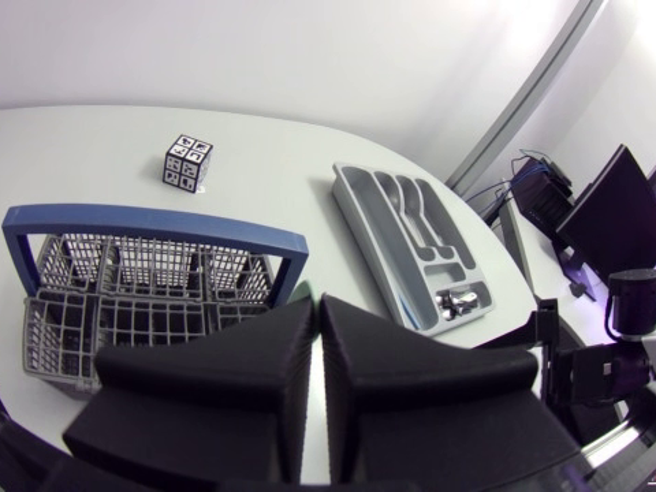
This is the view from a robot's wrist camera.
Pick the farther one: the spot at (185, 325) or the spot at (216, 231). Answer in a sentence.
It's the spot at (185, 325).
what is distance between the spot at (216, 231) and the spot at (323, 142)
Tell me briefly.
Approximately 62.2cm.
What's the 3D distance the spot at (457, 242) to the spot at (569, 131)? Tell me briefly.
approx 172.9cm
What is the depth value of the spot at (323, 142)? Tell me briefly.
73.6cm or so.
Give me the direct distance from the spot at (187, 12) to the spot at (185, 325). Tell me briefly.
About 56.5cm.
